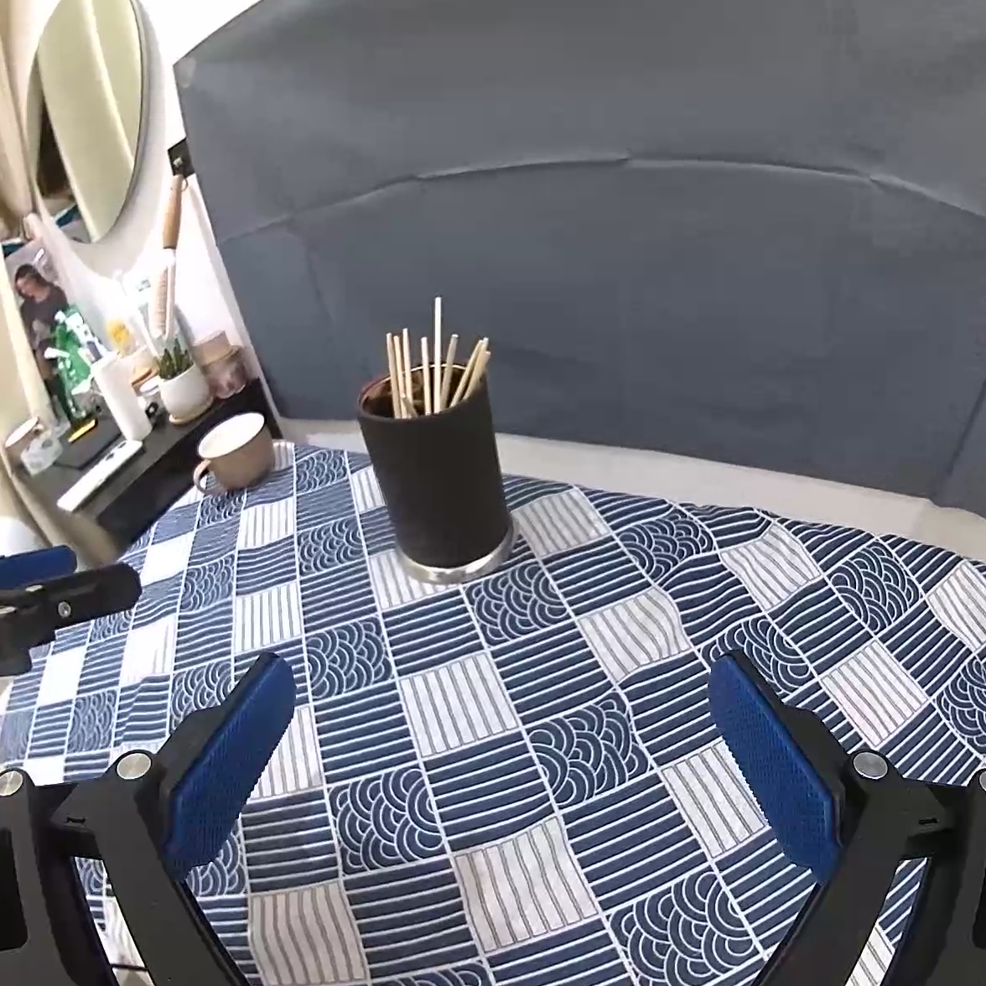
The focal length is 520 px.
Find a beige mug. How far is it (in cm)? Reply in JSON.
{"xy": [237, 448], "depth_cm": 58.7}
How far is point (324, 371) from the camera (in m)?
0.68
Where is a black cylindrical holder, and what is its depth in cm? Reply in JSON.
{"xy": [438, 471], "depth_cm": 39.3}
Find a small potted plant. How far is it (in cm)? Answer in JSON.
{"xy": [186, 395], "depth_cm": 67.1}
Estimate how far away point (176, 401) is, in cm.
66.9
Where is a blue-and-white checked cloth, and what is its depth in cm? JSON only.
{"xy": [503, 815], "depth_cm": 29.1}
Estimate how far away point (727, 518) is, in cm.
45.7
